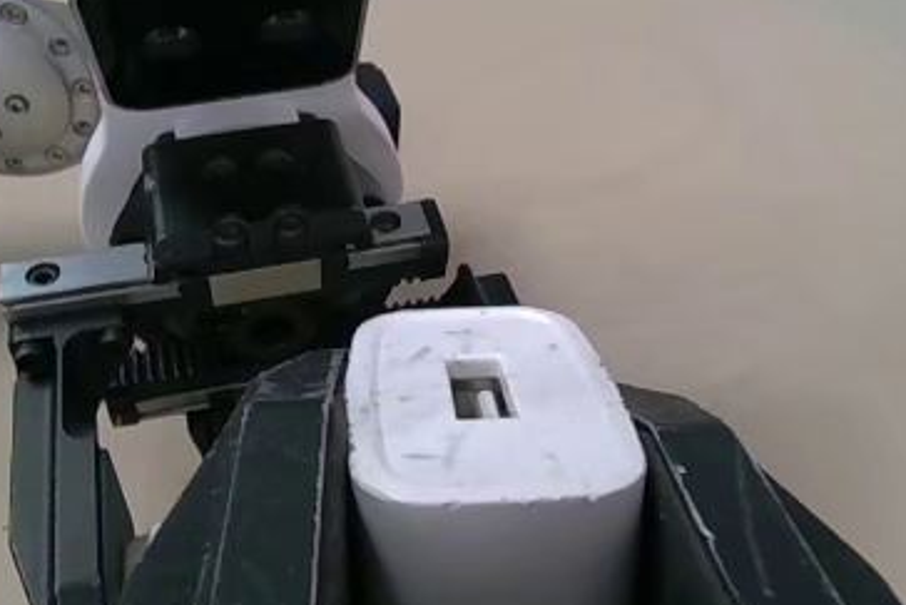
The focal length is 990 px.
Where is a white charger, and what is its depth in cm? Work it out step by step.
Pixel: (496, 459)
Endpoints: (364, 592), (631, 588)
Size in pixels = sqrt((631 - 364)^2 + (592 - 588)^2) = 267 px
Actual size: about 1.9 cm
Distance from the camera = focal length * actual size / size in pixels = 990 * 1.9 / 267 = 7.0 cm
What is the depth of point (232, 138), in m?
0.173
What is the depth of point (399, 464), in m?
0.071
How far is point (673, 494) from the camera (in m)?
0.070
